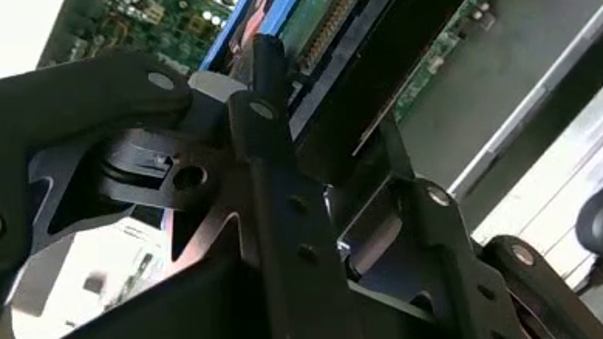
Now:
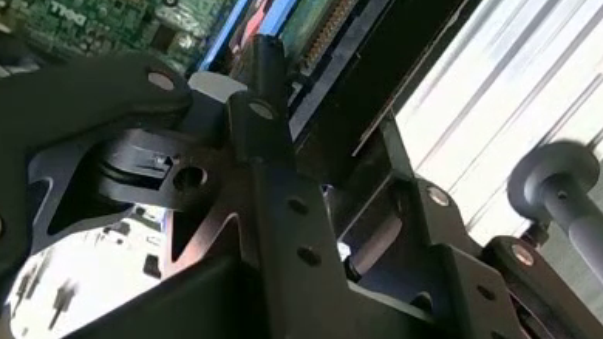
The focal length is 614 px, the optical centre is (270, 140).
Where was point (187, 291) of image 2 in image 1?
on the gripper
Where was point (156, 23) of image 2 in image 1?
hidden
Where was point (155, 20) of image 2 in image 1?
hidden
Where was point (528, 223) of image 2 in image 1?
[593, 257]
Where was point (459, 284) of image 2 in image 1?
on the gripper
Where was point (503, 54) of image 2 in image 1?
hidden
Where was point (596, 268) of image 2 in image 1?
out of view
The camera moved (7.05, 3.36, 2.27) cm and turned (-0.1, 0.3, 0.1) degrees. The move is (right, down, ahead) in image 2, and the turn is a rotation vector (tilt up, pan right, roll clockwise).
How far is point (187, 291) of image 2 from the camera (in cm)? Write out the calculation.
Same point in image 1: it moves with the camera, so can't triangulate
Depth ≈ 7.7 cm
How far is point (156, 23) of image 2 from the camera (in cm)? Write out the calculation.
Same point in image 1: hidden, so can't triangulate
Depth ≈ 45.4 cm
